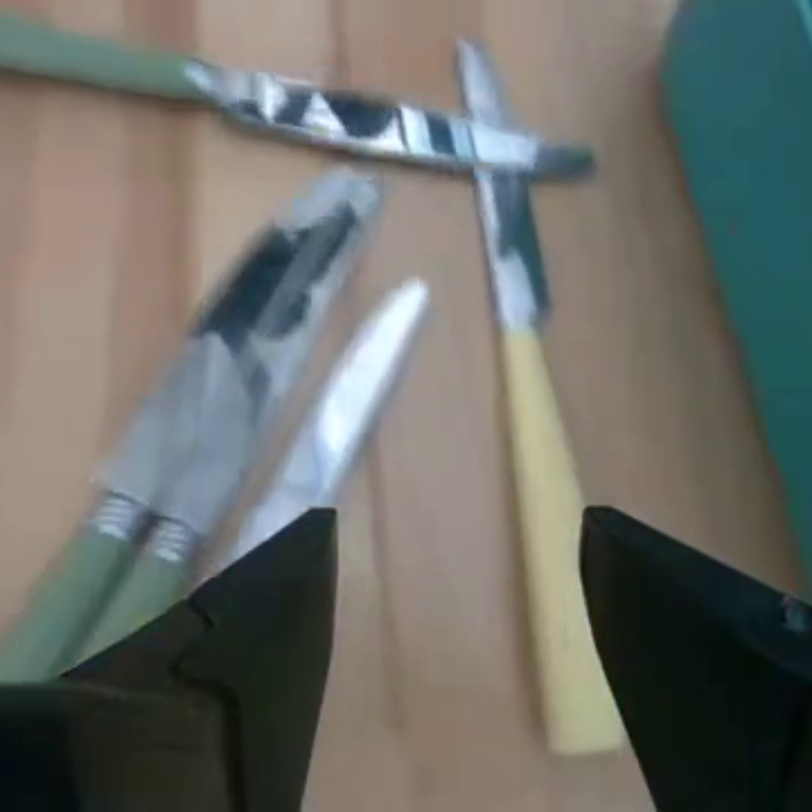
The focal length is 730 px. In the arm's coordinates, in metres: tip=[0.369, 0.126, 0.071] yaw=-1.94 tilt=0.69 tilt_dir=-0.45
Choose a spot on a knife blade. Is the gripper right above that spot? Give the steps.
Knife blade: at (334, 427)
Where the gripper would land: (411, 581)
Error right in the image: about -0.020 m
Error up in the image: about 0.037 m
Image right, in the arm's axes = (cos(yaw), sin(yaw)) = (cos(-1.94), sin(-1.94)) = (-0.361, -0.933)
Image up, in the arm's axes = (-sin(yaw), cos(yaw)) = (0.933, -0.361)
Move = error right * image right + error up * image up = -0.020 * (-0.361, -0.933) + 0.037 * (0.933, -0.361) = (0.042, 0.005) m
Target = tip + move = (0.369, 0.126) + (0.042, 0.005) = (0.411, 0.131) m
Distance to move = sqrt(0.042^2 + 0.005^2) = 0.042 m
Lined up (within 0.02 m)? 0.042 >= 0.02, so no
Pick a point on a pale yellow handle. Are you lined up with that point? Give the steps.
Pale yellow handle: at (580, 713)
Where the gripper would land: (411, 581)
Error right in the image: about 0.038 m
Error up in the image: about -0.031 m
Image right, in the arm's axes = (cos(yaw), sin(yaw)) = (cos(-1.94), sin(-1.94)) = (-0.361, -0.933)
Image up, in the arm's axes = (-sin(yaw), cos(yaw)) = (0.933, -0.361)
Move = error right * image right + error up * image up = 0.038 * (-0.361, -0.933) + (-0.031) * (0.933, -0.361) = (-0.043, -0.024) m
Target = tip + move = (0.369, 0.126) + (-0.043, -0.024) = (0.326, 0.102) m
Distance to move = sqrt((-0.043)^2 + (-0.024)^2) = 0.049 m
Lined up (within 0.02 m)? 0.049 >= 0.02, so no
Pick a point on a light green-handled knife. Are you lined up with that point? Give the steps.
Light green-handled knife: at (145, 71)
Where the gripper would land: (411, 581)
Error right in the image: about -0.080 m
Error up in the image: about 0.147 m
Image right, in the arm's axes = (cos(yaw), sin(yaw)) = (cos(-1.94), sin(-1.94)) = (-0.361, -0.933)
Image up, in the arm's axes = (-sin(yaw), cos(yaw)) = (0.933, -0.361)
Move = error right * image right + error up * image up = -0.080 * (-0.361, -0.933) + 0.147 * (0.933, -0.361) = (0.166, 0.022) m
Target = tip + move = (0.369, 0.126) + (0.166, 0.022) = (0.535, 0.148) m
Distance to move = sqrt(0.166^2 + 0.022^2) = 0.167 m
Lined up (within 0.02 m)? 0.167 >= 0.02, so no
